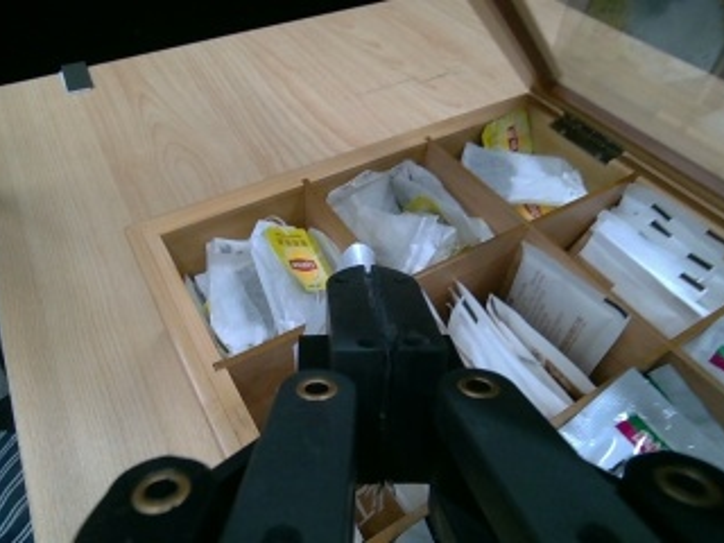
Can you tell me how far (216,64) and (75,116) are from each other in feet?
0.424

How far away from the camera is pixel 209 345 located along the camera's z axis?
0.534 feet

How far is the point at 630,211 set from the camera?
24.3cm

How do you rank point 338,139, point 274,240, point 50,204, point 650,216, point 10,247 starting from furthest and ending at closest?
point 338,139
point 50,204
point 10,247
point 650,216
point 274,240

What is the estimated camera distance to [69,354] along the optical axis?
23.6cm

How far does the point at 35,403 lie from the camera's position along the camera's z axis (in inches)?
8.60

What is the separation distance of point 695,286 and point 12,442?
0.361 m

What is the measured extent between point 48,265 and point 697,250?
1.088 ft

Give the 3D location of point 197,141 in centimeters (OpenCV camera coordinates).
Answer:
(-12.2, -9.6, 35.6)

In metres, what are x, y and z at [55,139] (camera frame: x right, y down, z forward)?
(-0.228, -0.098, 0.348)

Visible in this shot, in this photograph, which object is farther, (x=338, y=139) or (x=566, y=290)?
(x=338, y=139)

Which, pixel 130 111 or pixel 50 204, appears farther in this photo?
pixel 130 111

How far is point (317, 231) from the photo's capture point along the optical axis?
21.9cm

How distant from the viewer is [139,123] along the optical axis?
0.367 m

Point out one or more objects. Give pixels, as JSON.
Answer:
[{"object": "tea bag", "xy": [354, 256]}]

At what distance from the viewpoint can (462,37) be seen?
1.621 ft

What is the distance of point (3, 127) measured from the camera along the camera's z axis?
13.84 inches

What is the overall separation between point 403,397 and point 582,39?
22.0 cm
